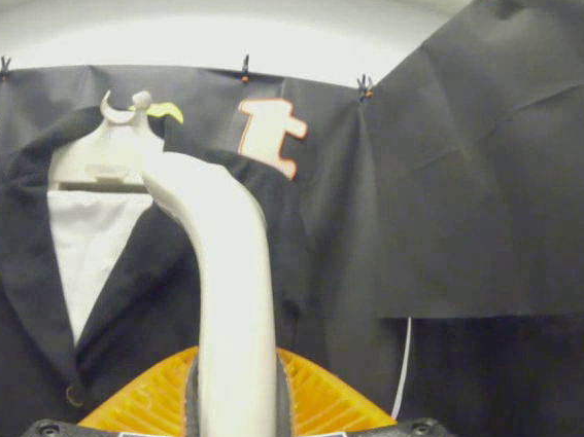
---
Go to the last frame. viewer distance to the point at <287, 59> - 100 cm.
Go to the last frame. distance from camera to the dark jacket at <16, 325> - 20 cm.
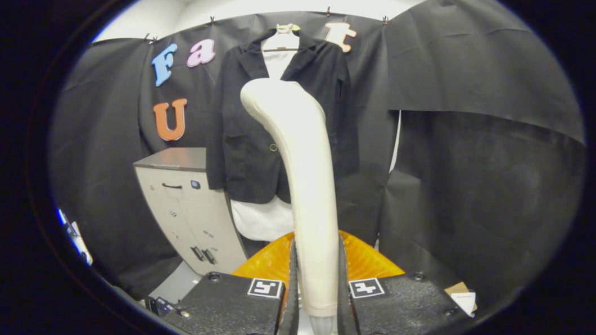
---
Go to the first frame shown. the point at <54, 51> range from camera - 79 cm.
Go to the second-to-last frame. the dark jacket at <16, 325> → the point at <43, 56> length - 113 cm.
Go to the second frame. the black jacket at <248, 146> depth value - 54 cm.
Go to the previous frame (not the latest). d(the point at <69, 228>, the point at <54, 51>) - 105 cm.
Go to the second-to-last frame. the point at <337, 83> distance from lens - 102 cm.
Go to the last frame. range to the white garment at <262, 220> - 59 cm.
